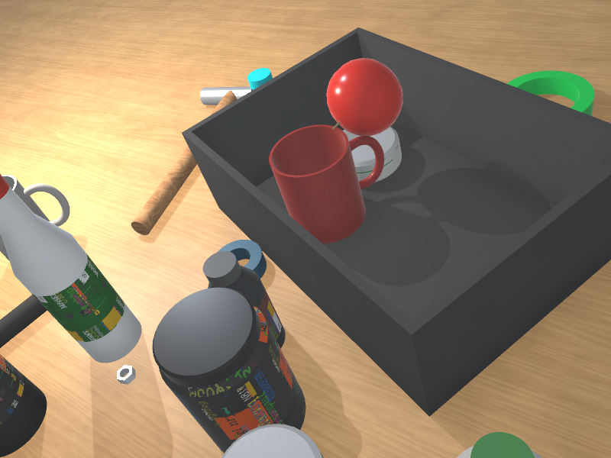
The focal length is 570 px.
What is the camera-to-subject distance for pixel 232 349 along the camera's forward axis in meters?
0.397

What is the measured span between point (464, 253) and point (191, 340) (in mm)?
298

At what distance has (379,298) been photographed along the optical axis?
418 mm

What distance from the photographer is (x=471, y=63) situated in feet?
2.667

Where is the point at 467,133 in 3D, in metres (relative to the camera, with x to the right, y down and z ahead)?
(0.181, -0.106, 0.642)

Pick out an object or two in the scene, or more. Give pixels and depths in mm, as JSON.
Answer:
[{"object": "mug", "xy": [327, 189], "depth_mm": 582}, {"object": "jar", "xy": [226, 366], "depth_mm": 390}, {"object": "nut", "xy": [124, 372], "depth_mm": 580}]

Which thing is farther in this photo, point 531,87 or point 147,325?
point 531,87

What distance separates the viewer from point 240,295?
0.429 metres

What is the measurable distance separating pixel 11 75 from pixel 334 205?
0.950 metres

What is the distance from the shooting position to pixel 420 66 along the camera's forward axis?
0.643 m

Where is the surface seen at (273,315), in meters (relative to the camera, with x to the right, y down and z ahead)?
(-0.030, 0.081, 0.534)

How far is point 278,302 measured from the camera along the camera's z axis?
597 mm

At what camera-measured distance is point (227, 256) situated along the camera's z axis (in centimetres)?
49.4

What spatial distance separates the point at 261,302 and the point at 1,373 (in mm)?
248

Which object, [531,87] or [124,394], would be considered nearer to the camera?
[124,394]

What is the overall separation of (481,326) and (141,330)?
0.359m

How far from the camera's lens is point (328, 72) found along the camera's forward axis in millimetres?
714
